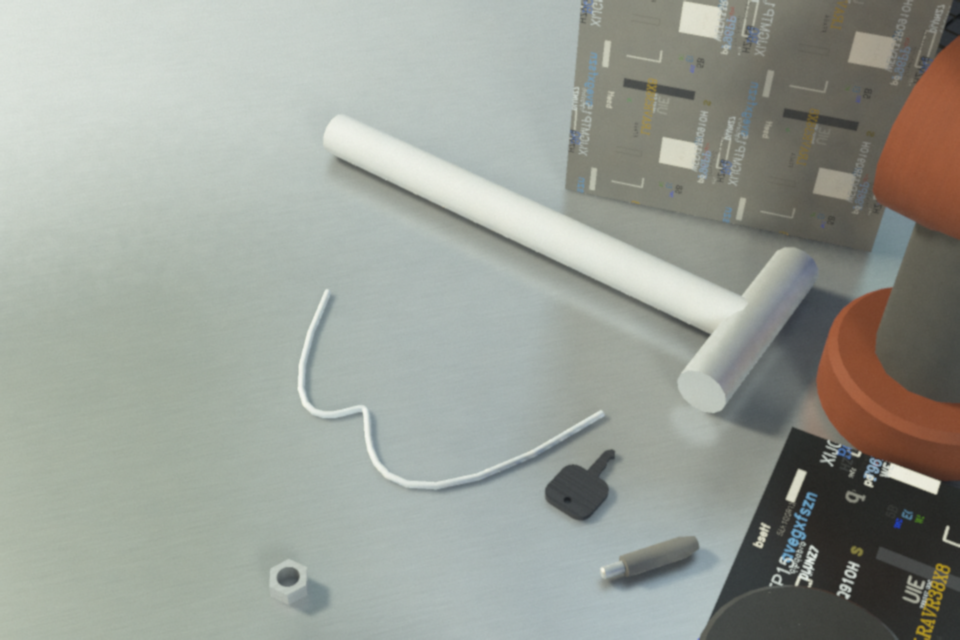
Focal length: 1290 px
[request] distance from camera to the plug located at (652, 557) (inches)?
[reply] about 22.8 in
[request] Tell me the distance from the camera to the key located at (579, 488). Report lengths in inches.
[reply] about 24.1 in
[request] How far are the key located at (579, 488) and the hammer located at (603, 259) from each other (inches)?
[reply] about 5.6 in
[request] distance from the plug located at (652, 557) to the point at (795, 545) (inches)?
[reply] about 2.5 in
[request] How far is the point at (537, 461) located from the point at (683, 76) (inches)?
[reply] about 8.8 in
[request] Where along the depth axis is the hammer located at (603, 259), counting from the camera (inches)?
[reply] about 27.4 in
